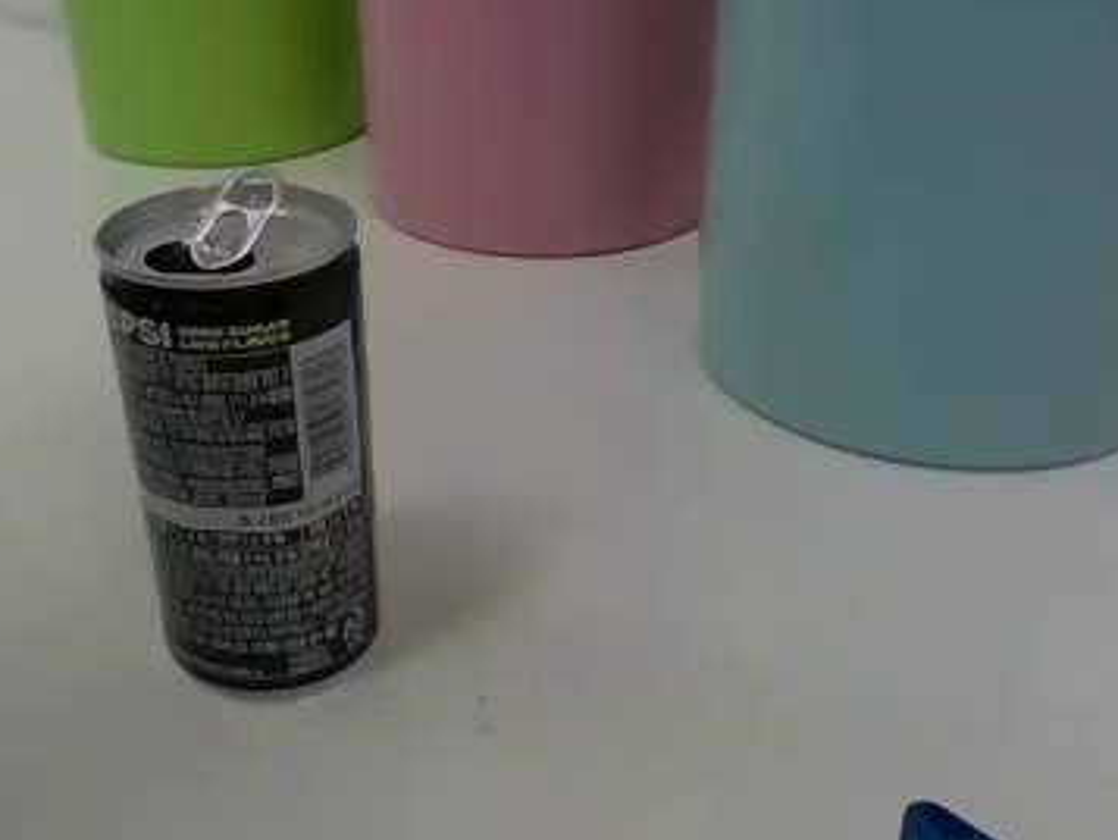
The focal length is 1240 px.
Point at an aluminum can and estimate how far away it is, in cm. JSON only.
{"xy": [233, 430], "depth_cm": 24.2}
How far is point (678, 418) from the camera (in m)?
0.38
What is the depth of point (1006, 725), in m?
0.27
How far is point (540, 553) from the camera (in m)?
0.33
